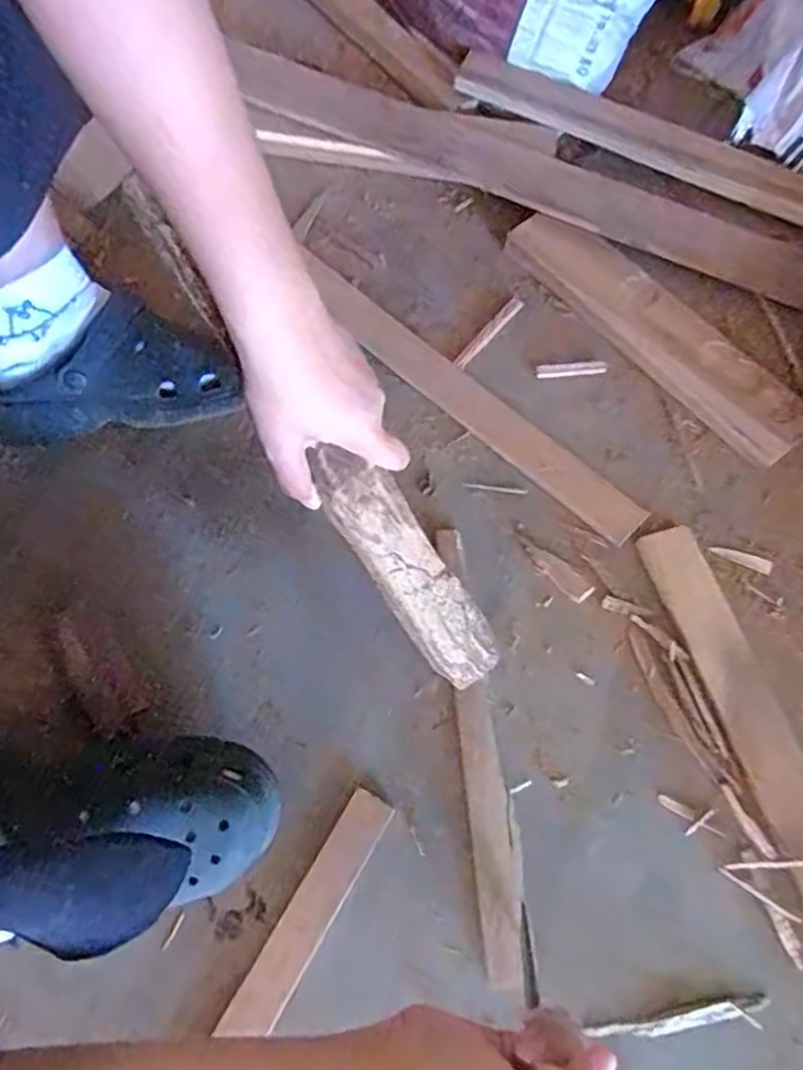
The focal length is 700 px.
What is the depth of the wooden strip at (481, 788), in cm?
52.4
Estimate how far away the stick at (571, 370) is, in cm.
64.3
